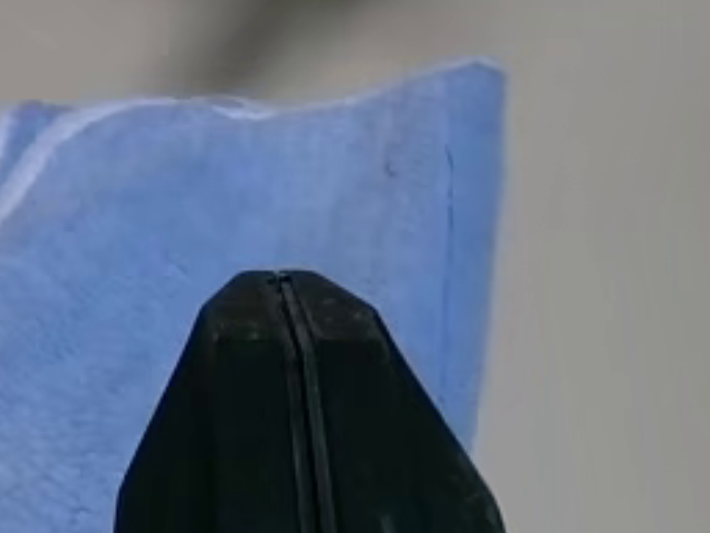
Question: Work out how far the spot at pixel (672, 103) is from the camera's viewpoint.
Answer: 13.8 inches

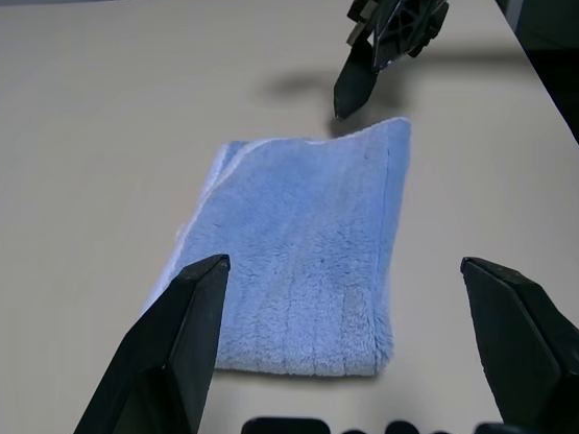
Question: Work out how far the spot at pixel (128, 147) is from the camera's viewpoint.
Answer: 15.1 inches

